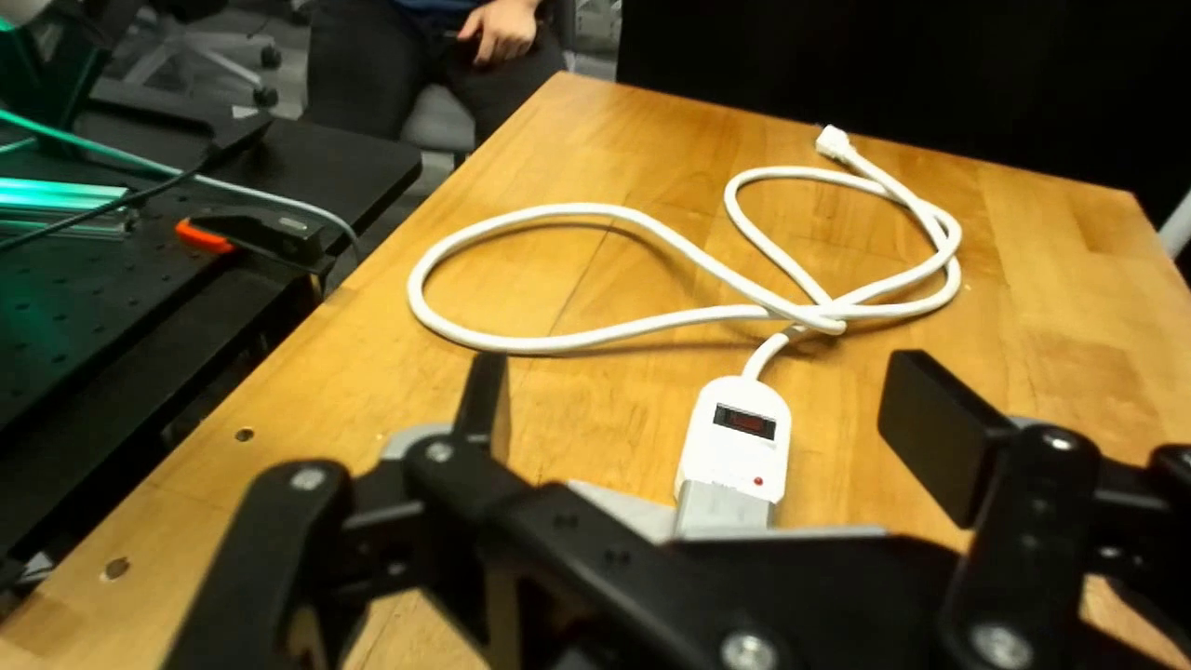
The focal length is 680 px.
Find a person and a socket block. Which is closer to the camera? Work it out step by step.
Person: pixel (503, 33), depth ≈ 115.4 cm
Socket block: pixel (735, 441), depth ≈ 33.9 cm
Compare the depths: 33.9 < 115.4
Answer: socket block
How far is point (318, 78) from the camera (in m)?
1.23
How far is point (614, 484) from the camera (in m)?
0.36
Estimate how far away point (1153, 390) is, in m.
0.45
